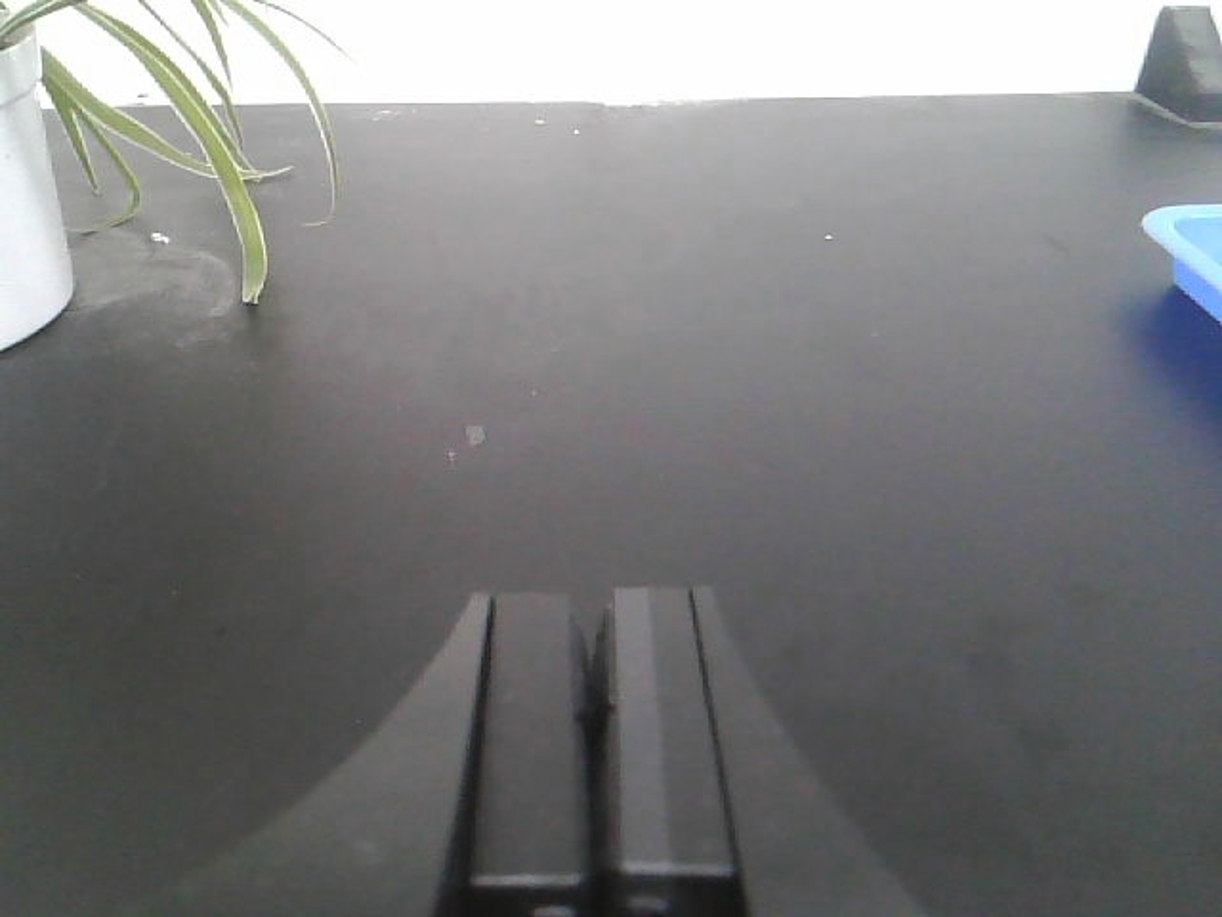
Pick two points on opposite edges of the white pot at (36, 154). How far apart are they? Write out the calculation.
Physical size ~ 13.4 cm
Edges: (36, 44), (36, 331)
Size in pixels = 331 - 44 = 287 px
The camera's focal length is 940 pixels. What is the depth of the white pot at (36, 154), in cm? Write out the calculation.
Distance from the camera = focal length * physical size / size in pixels = 940 * 13.4 / 287 = 43.9 cm
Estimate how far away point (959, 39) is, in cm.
80.0
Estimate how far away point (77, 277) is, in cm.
52.1
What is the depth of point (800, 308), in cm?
48.5
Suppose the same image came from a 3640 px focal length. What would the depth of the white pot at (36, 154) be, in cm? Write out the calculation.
Distance from the camera = focal length * physical size / size in pixels = 3640 * 13.4 / 287 = 170.0 cm
